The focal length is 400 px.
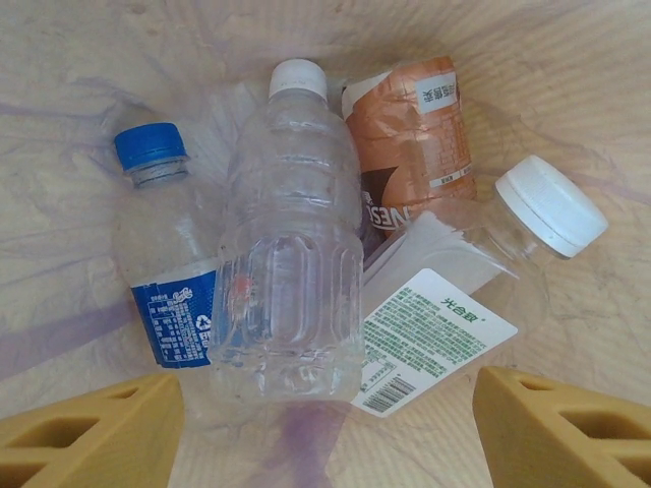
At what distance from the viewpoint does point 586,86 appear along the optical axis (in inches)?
5.73

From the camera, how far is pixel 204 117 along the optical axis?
21.6cm

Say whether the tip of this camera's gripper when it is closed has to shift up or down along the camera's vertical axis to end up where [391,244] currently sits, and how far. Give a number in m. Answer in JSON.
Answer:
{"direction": "up", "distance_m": 0.033}

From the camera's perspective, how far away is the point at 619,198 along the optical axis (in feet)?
0.476

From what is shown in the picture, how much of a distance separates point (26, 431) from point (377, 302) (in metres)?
0.129

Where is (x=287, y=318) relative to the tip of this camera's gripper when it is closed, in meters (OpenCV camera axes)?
(-0.014, -0.005, 0.055)

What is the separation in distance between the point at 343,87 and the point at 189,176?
3.48 inches

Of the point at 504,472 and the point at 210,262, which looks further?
the point at 210,262

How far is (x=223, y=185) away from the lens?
208 millimetres

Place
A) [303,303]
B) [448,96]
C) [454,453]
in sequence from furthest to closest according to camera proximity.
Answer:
[454,453], [448,96], [303,303]

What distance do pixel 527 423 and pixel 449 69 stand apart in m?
0.152

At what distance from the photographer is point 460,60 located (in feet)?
0.604

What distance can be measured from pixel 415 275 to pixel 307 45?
112 mm

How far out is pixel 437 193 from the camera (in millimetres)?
181

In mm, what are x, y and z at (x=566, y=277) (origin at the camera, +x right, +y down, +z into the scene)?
(110, 16, 177)

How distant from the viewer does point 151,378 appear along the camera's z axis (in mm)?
86

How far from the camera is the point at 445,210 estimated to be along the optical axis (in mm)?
176

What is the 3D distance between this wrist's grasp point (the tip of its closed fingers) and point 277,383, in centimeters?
5.7

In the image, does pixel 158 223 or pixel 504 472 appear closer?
pixel 504 472

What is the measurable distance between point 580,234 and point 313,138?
0.373 ft

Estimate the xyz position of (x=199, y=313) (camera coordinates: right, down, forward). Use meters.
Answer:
(-0.055, 0.033, 0.180)

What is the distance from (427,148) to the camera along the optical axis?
0.576ft

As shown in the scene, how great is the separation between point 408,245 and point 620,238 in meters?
0.080

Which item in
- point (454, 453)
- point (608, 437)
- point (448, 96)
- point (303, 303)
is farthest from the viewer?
point (454, 453)

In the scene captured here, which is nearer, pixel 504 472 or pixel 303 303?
pixel 504 472

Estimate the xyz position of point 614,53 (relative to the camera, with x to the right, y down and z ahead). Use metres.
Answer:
(0.098, -0.063, 0.131)

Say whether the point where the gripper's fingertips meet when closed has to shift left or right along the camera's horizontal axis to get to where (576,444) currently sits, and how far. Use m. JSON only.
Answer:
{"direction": "right", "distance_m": 0.038}
